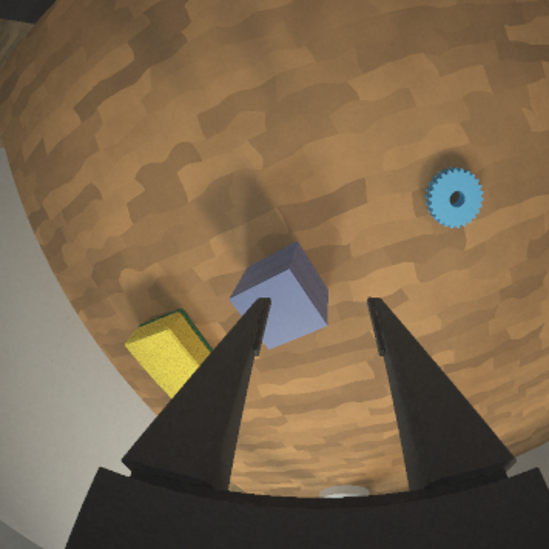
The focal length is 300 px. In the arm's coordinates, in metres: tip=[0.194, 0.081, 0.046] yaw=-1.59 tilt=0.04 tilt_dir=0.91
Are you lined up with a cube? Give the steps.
Cube: at (287, 293)
Where the gripper would land: (323, 239)
Offset right in the image ≈ -0.022 m
Offset up in the image ≈ -0.019 m
Image right, in the arm's axes = (cos(yaw), sin(yaw)) = (cos(-1.59), sin(-1.59)) = (-0.019, -1.000)
Image up, in the arm's axes = (-sin(yaw), cos(yaw)) = (1.000, -0.019)
Move = offset right × image right + offset up × image up = -0.022 × (-0.019, -1.000) + (-0.019) × (1.000, -0.019) = (-0.019, 0.022) m
Target = tip + move = (0.194, 0.081) + (-0.019, 0.022) = (0.175, 0.103) m
Distance to move = √((-0.019)² + 0.022²) = 0.029 m
Lined up (within 0.02 m)? 0.029 ≥ 0.02, so no
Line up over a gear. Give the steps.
Gear: at (464, 201)
Where the gripper would land: (323, 239)
Offset right in the image ≈ 0.106 m
Offset up in the image ≈ 0.036 m
Image right, in the arm's axes = (cos(yaw), sin(yaw)) = (cos(-1.59), sin(-1.59)) = (-0.019, -1.000)
Image up, in the arm's axes = (-sin(yaw), cos(yaw)) = (1.000, -0.019)
Move = offset right × image right + offset up × image up = 0.106 × (-0.019, -1.000) + 0.036 × (1.000, -0.019) = (0.034, -0.107) m
Target = tip + move = (0.194, 0.081) + (0.034, -0.107) = (0.228, -0.026) m
Distance to move = √(0.034² + (-0.107)²) = 0.112 m
Lined up before the move (within 0.02 m)? 0.112 ≥ 0.02, so no
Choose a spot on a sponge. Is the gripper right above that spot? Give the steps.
Sponge: at (168, 349)
Where the gripper would land: (323, 239)
Offset right in the image ≈ -0.140 m
Offset up in the image ≈ -0.096 m
Image right, in the arm's axes = (cos(yaw), sin(yaw)) = (cos(-1.59), sin(-1.59)) = (-0.019, -1.000)
Image up, in the arm's axes = (-sin(yaw), cos(yaw)) = (1.000, -0.019)
Move = offset right × image right + offset up × image up = -0.140 × (-0.019, -1.000) + (-0.096) × (1.000, -0.019) = (-0.093, 0.142) m
Target = tip + move = (0.194, 0.081) + (-0.093, 0.142) = (0.101, 0.223) m
Distance to move = √((-0.093)² + 0.142²) = 0.170 m
Lined up (within 0.02 m)? 0.170 ≥ 0.02, so no
